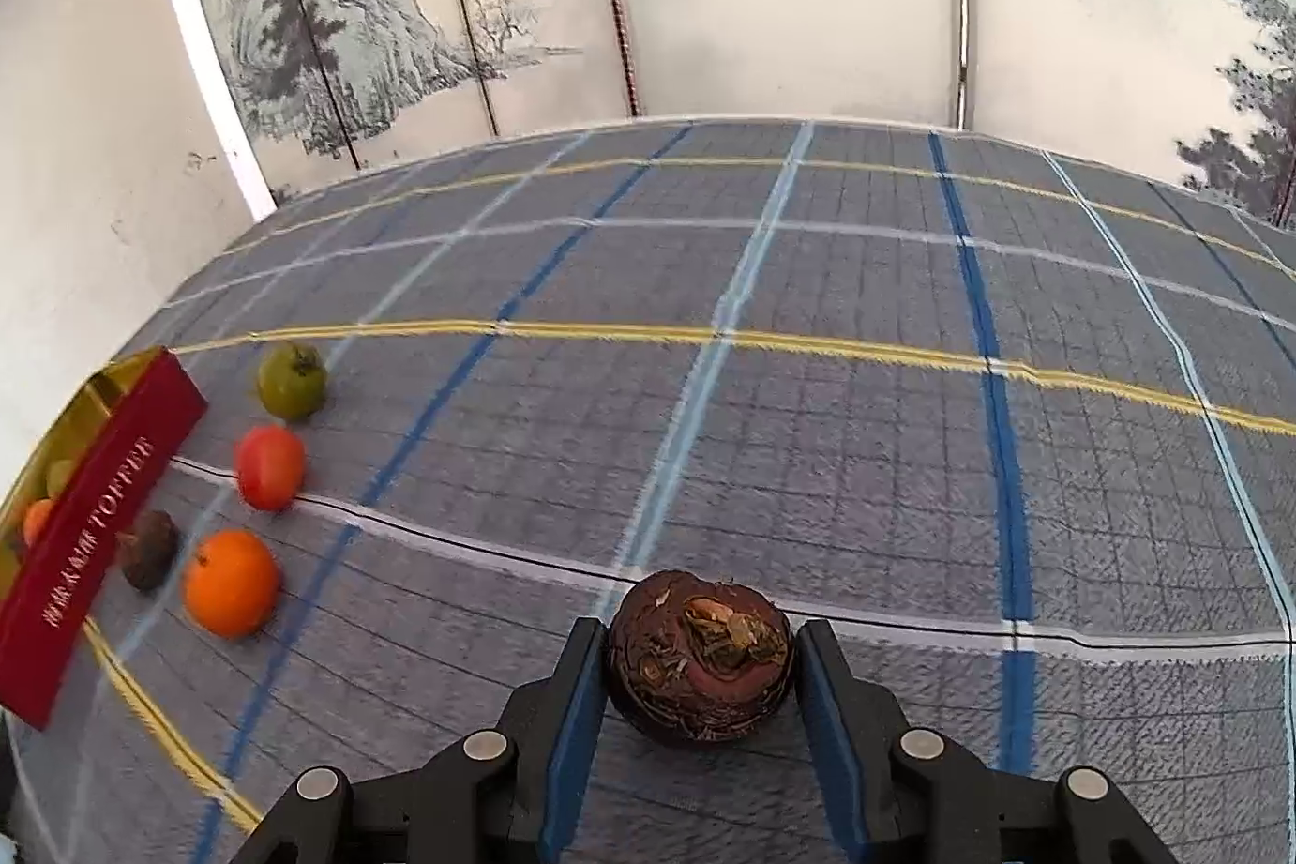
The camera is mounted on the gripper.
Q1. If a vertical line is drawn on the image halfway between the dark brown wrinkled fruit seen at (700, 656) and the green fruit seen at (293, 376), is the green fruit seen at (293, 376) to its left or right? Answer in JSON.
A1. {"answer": "left"}

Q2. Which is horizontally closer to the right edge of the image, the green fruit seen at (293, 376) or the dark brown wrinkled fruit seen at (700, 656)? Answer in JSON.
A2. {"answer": "the dark brown wrinkled fruit"}

